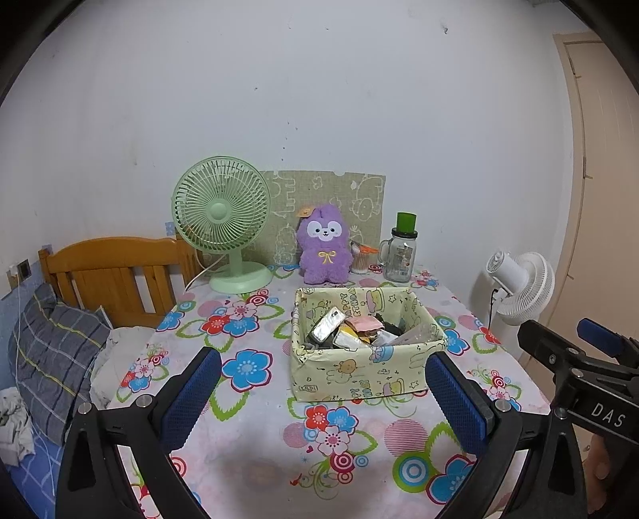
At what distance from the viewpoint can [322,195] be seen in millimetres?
682

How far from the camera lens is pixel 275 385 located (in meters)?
0.330

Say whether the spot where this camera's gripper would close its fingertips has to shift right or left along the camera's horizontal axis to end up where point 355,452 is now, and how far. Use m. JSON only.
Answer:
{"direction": "right", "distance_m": 0.039}

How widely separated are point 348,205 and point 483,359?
54.3 centimetres

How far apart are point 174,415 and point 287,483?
21.6 cm

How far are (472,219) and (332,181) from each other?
52.1cm

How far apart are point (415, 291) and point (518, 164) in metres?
0.733

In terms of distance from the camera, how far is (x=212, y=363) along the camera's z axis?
0.100 meters

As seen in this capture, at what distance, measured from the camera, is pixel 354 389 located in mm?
290

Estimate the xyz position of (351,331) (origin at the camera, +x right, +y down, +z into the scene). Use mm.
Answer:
(37, 67, 308)

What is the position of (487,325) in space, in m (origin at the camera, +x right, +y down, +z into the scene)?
(0.636, 0.179, 0.781)

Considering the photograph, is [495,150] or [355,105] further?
[495,150]

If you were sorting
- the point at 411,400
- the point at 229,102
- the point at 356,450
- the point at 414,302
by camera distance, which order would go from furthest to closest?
the point at 229,102, the point at 414,302, the point at 411,400, the point at 356,450

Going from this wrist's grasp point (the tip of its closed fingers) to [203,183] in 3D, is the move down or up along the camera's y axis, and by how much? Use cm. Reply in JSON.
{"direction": "up", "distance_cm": 22.5}

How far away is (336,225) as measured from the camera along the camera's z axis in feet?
2.122

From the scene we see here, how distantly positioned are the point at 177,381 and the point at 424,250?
32.43 inches

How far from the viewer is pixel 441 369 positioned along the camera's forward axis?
3.68 inches

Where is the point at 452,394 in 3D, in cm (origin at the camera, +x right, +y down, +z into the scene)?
(5.2, 4.6, 8.0)

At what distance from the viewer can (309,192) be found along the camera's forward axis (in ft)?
2.213

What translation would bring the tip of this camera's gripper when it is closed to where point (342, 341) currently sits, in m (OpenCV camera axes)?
(0.026, 0.044, 0.173)

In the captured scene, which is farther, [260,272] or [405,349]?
[260,272]

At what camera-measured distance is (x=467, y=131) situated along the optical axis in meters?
0.615

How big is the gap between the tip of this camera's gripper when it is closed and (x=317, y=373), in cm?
15.5

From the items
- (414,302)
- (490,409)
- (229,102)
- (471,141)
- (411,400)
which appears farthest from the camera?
(471,141)

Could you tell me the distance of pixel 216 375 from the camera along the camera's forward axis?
10.3 cm

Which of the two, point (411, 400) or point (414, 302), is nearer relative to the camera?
point (411, 400)

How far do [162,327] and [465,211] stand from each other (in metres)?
0.949
